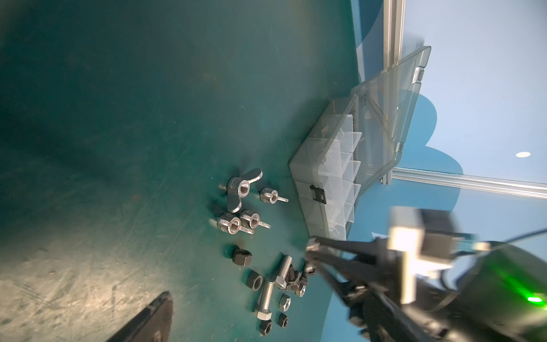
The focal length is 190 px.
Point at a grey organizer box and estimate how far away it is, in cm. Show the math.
Position in the image: (350, 151)
Edges: (304, 218), (422, 47)
Span in the image = sqrt((422 - 304)**2 + (218 - 47)**2) = 208 px
True span ~ 40.7 cm
Depth = focal length * true span / span in the image = 190 * 40.7 / 208 = 37.2 cm
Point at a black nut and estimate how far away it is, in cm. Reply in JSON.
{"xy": [242, 257], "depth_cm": 21.5}
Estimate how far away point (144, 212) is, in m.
0.138
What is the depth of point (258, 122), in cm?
21.9
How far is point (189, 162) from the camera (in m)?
0.160
